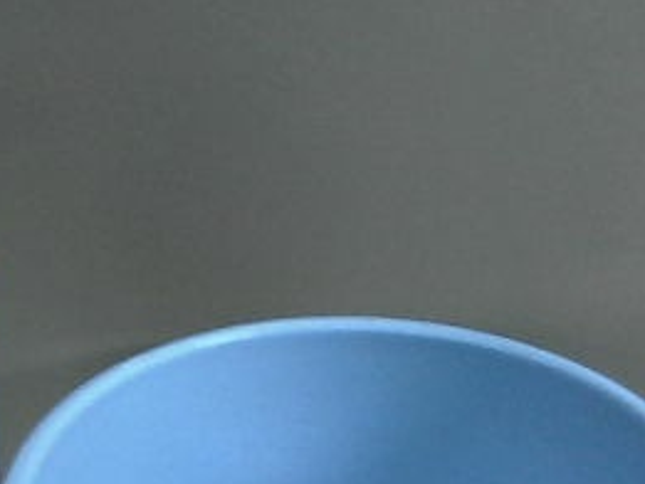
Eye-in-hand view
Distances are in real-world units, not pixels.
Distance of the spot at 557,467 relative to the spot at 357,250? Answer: Approx. 4.4 cm
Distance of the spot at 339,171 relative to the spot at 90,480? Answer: Approx. 5.9 cm
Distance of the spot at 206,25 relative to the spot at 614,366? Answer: Approx. 8.4 cm
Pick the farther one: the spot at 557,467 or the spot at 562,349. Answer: The spot at 562,349
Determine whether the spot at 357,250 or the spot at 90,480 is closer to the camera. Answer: The spot at 90,480
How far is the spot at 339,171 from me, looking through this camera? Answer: Approx. 17.4 cm
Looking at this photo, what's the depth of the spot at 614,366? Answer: Approx. 18.7 cm
